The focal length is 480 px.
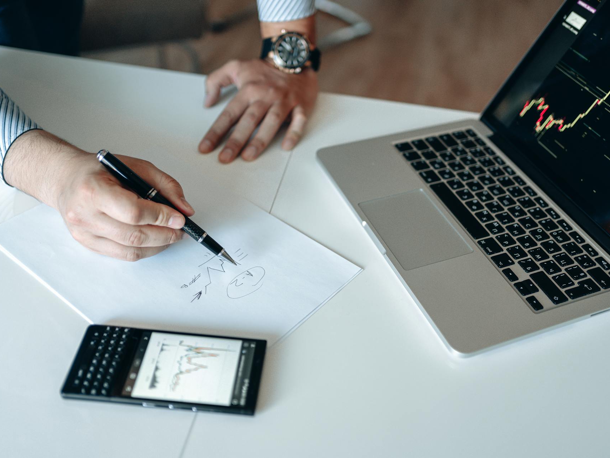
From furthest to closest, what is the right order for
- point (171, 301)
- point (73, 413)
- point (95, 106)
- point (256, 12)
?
point (256, 12)
point (95, 106)
point (171, 301)
point (73, 413)

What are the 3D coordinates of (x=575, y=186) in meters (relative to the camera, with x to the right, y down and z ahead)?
(0.40, -0.06, 0.70)

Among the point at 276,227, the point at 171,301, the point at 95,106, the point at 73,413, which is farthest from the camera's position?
the point at 95,106

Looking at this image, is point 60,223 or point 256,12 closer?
point 60,223

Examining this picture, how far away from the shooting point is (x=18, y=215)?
66 cm

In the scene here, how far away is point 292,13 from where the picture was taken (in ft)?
3.26

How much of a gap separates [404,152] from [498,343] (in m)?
0.36

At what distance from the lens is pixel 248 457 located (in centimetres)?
45

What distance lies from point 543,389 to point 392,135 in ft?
1.51

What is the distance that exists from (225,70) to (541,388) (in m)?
0.74

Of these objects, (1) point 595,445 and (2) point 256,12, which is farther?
(2) point 256,12

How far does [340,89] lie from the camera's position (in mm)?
2338

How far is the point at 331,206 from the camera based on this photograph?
717 millimetres

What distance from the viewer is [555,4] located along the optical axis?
326 cm

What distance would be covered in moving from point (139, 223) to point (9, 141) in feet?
0.95

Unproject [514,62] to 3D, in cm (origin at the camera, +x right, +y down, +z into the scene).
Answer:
(116, -93, 263)

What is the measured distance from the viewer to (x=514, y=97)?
0.80 metres

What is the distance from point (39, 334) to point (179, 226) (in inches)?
7.5

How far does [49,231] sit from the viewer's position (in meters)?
0.64

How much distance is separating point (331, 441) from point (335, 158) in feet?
1.45

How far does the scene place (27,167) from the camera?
2.16 feet

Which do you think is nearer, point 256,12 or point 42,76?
point 42,76

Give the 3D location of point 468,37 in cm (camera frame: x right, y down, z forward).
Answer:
(99, -116, 286)
